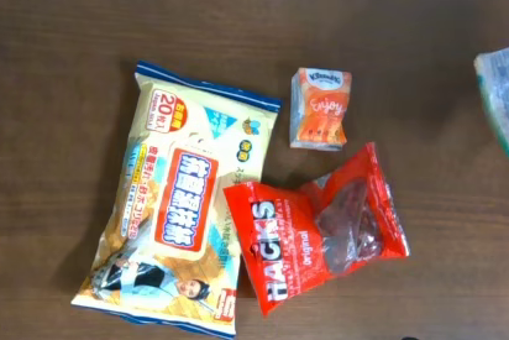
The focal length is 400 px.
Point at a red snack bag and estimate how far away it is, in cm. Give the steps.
Pixel: (315, 231)
Edge pixels: (243, 252), (392, 201)
Span in pixels = √((392 - 243)² + (252 - 201)²) = 157 px
True span ≈ 12.3 cm
Distance = focal length · true span / span in pixels = 400 · 12.3 / 157 = 31.3 cm
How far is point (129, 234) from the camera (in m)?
0.327
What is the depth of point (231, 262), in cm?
33.7
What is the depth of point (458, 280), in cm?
39.8
